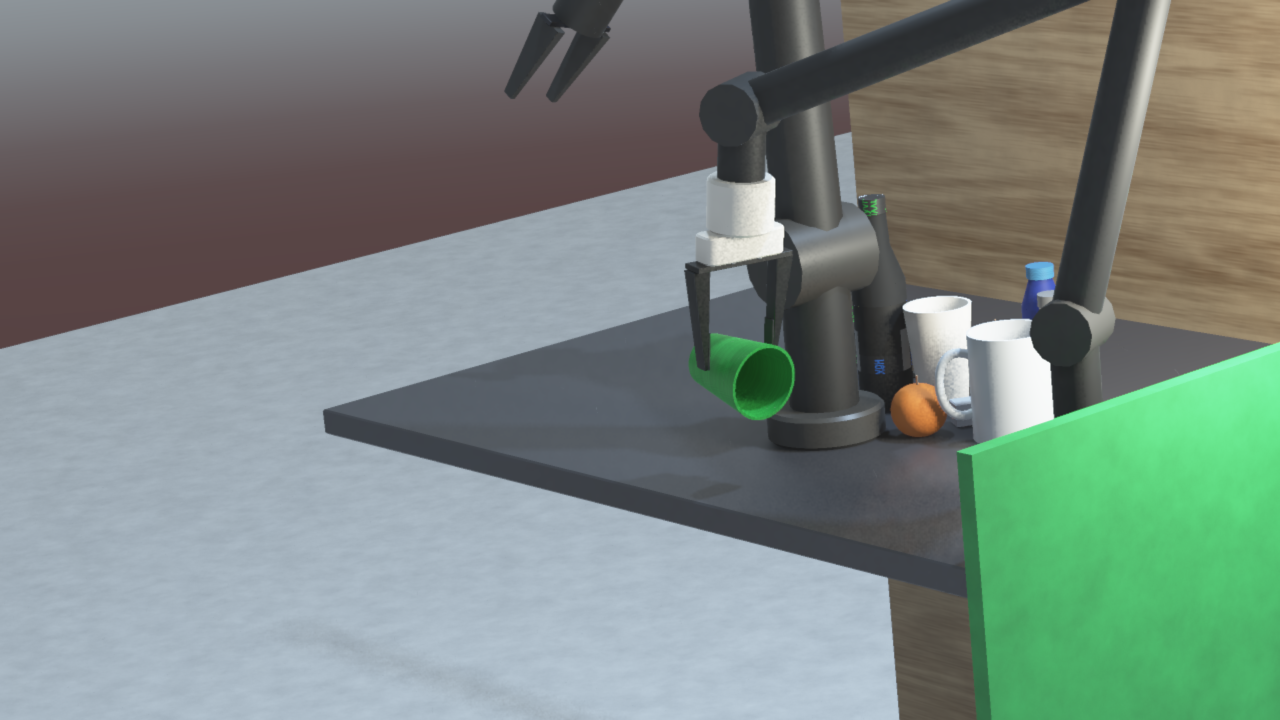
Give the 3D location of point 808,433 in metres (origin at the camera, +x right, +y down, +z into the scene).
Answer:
(0.177, 0.077, 3.710)

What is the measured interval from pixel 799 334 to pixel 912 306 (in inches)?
7.11

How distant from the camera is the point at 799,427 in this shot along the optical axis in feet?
12.181

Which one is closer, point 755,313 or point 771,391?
point 771,391

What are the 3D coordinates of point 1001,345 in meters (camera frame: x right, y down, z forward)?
(0.373, -0.015, 3.634)

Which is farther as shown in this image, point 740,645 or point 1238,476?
point 740,645

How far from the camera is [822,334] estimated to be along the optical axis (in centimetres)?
370.8

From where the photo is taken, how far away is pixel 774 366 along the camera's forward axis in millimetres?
3594

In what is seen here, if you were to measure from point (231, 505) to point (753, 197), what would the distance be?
11.294 ft

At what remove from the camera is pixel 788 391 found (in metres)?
3.582

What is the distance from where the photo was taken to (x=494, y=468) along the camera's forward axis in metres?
3.842

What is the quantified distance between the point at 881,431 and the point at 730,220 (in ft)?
1.174

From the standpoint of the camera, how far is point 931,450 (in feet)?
12.062

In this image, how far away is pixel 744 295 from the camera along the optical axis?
4.444 m

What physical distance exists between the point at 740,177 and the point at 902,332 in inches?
16.24

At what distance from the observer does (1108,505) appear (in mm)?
3347

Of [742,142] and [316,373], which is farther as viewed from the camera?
[316,373]
